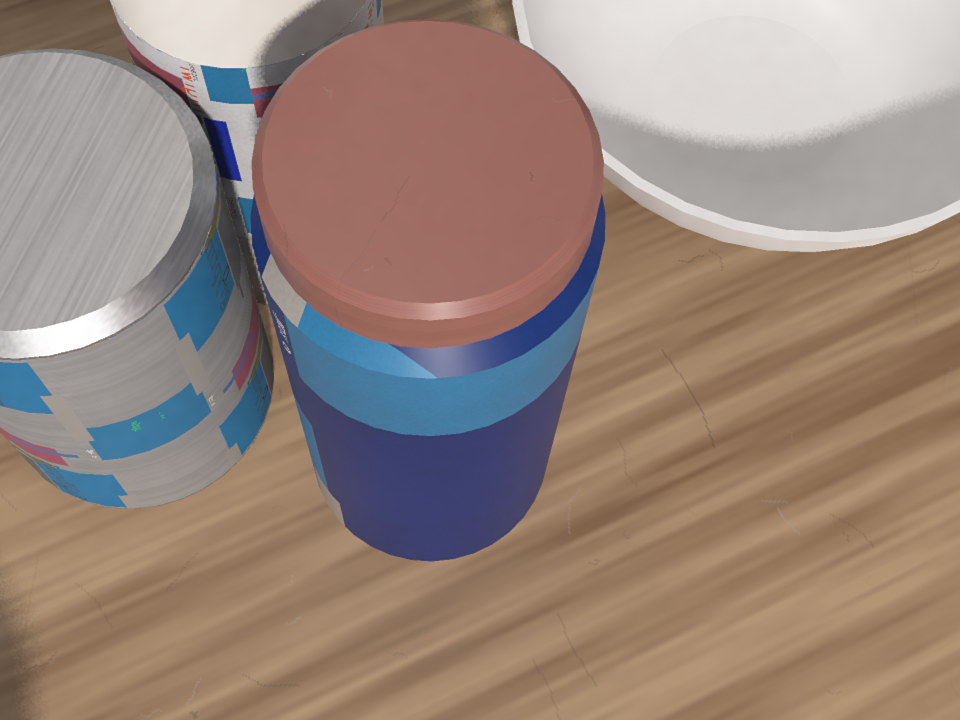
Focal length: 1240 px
Measured from the camera, the can at pixel x=120, y=287 is 0.243 m away.
Measured from the camera, the point at x=700, y=82 is 0.397 m away.
Measured from the camera, the jar at pixel x=428, y=273 is 0.199 m away.
